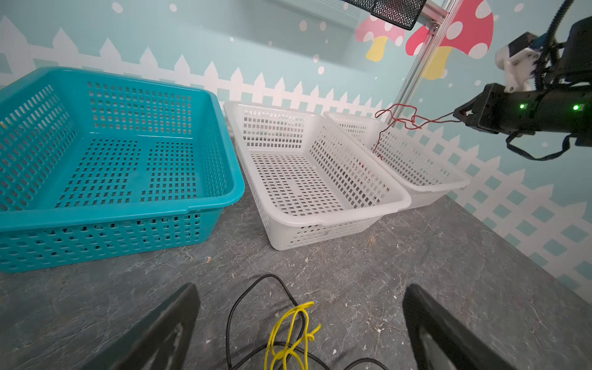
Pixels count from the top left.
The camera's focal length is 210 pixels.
In the image, the sideways direction toward the white basket @ column 323, row 191 for the gripper is right.
Taking the white basket @ column 323, row 191 as reference, the teal basket @ column 122, row 179 appears on the left side in the photo.
